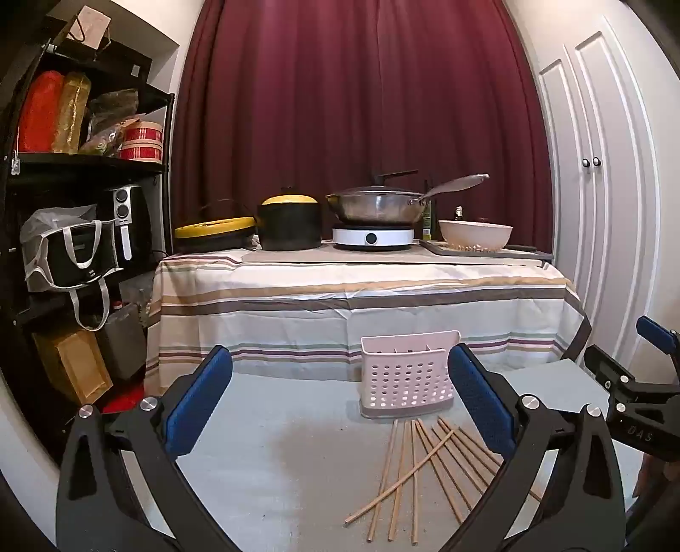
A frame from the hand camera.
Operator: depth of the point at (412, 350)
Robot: About 0.467 m.
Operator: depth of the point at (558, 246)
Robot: About 0.918 m.
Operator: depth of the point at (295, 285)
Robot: About 0.625 m.
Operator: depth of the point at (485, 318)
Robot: About 0.588 m.
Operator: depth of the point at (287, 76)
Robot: About 0.965 m.
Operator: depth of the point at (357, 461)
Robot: About 0.332 m.
